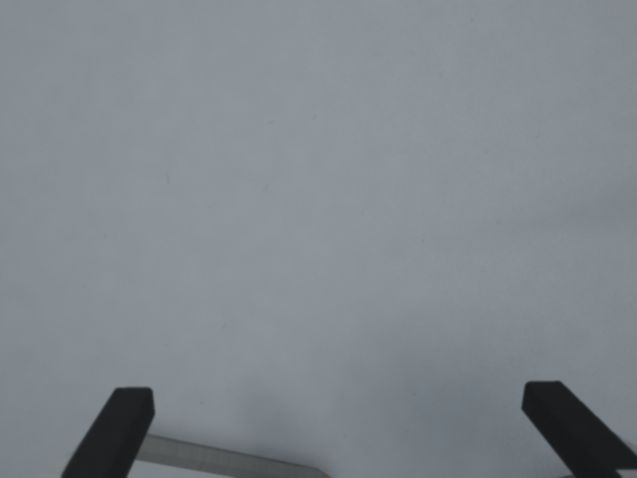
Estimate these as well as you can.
the depth at the pencil near <219, 460>?
roughly 7.4 inches
the depth at the spot at pixel <566, 239>?
roughly 8.3 inches
the depth at the spot at pixel <290, 287>?
roughly 7.0 inches
the depth at the spot at pixel <572, 236>?
roughly 8.4 inches
the depth at the spot at pixel <482, 313>?
roughly 8.4 inches
the depth at the spot at pixel <114, 249>?
roughly 5.9 inches
Between the spot at pixel <82, 102> and the spot at pixel <157, 441>, which is at greater depth?
the spot at pixel <157, 441>
